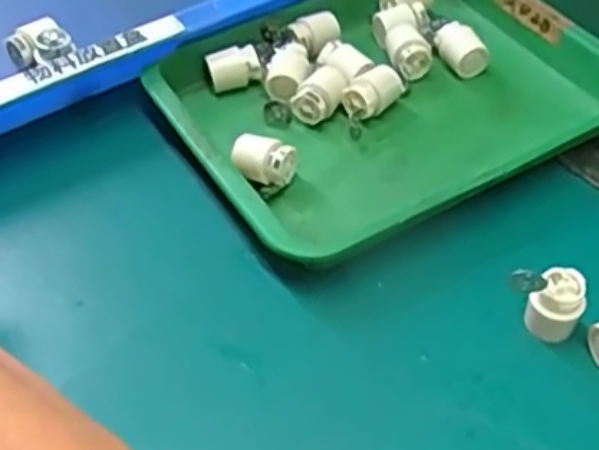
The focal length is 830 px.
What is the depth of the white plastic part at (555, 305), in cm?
33.2
